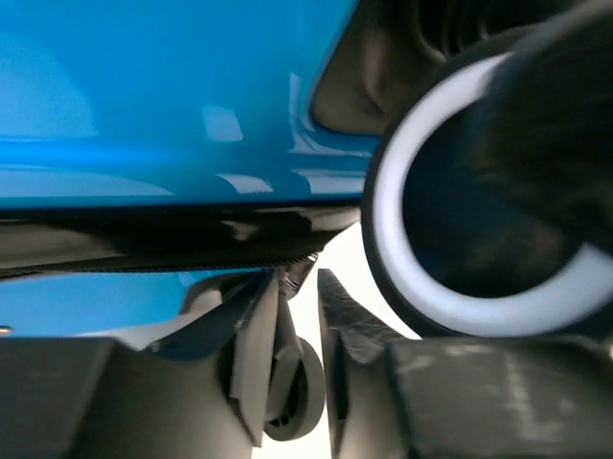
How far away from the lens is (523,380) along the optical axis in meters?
0.031

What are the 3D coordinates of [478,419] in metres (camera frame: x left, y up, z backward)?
(-0.013, -0.015, -0.029)

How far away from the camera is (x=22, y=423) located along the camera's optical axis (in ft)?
0.097

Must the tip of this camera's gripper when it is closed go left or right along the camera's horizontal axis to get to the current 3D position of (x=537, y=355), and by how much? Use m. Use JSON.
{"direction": "right", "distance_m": 0.026}

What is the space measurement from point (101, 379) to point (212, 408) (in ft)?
0.093

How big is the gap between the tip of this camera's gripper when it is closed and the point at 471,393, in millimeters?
121

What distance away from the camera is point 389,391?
0.106 feet

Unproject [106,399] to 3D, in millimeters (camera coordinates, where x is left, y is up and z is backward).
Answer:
(17, -14, -31)

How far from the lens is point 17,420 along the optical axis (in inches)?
1.17

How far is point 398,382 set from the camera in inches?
1.24

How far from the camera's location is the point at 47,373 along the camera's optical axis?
32 millimetres

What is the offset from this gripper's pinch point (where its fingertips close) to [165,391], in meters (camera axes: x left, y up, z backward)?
(0.011, -0.002, 0.107)

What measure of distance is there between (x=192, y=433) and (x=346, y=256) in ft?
0.843

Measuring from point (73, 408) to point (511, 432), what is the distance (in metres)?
0.035

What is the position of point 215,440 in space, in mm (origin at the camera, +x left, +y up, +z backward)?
(16, -35, -63)

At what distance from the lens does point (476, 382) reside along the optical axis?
31mm

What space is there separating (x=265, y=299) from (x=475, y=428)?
88mm

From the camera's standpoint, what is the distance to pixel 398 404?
0.100ft

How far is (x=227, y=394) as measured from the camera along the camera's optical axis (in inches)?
2.31

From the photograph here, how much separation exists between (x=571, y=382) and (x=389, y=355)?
15 mm
